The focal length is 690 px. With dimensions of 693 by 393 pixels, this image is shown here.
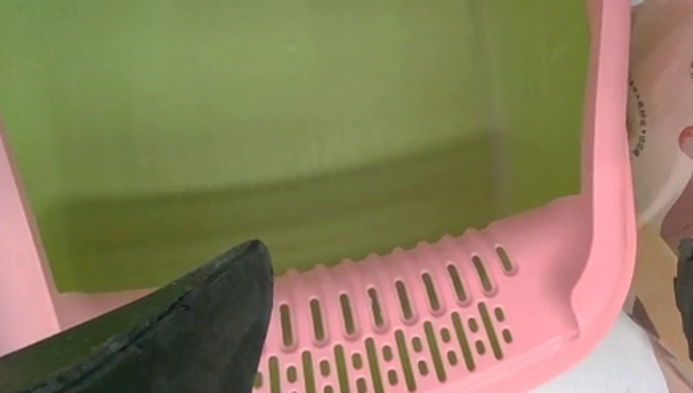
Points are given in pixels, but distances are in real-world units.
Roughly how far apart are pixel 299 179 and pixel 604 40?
17.5 cm

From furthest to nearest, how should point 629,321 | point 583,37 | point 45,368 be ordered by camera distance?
1. point 629,321
2. point 583,37
3. point 45,368

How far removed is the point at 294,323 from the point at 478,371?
0.079m

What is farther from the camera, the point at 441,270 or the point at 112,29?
the point at 112,29

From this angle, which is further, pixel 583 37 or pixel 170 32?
pixel 170 32

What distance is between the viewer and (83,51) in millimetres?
357

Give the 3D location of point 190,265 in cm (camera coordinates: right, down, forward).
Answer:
(-7.4, 3.4, 36.0)

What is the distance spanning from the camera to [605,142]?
0.284 m

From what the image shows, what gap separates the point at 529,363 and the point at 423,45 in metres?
0.191

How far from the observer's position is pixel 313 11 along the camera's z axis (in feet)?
1.247

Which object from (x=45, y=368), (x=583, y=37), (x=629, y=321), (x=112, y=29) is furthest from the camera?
(x=629, y=321)

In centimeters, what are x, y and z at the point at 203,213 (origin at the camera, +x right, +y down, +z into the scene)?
(-6.9, 0.8, 36.3)

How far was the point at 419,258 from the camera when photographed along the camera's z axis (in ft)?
0.985

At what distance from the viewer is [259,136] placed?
0.370 meters

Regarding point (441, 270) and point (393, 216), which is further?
point (393, 216)

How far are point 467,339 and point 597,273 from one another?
0.214ft

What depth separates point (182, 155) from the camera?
36.2 cm

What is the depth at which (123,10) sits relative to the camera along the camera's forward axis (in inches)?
14.21

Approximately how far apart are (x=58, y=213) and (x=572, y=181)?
0.240 metres

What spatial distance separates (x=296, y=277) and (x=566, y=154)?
5.44 inches

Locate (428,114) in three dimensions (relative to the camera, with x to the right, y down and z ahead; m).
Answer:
(0.048, -0.047, 0.389)

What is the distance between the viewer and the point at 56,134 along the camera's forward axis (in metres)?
0.352

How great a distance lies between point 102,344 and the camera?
0.098 meters
